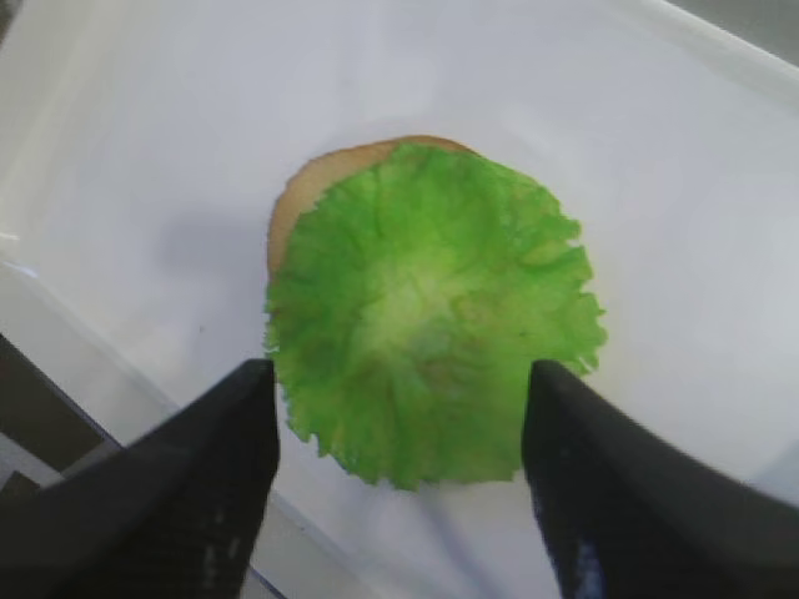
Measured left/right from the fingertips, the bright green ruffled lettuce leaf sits 0.5 inches to the right.
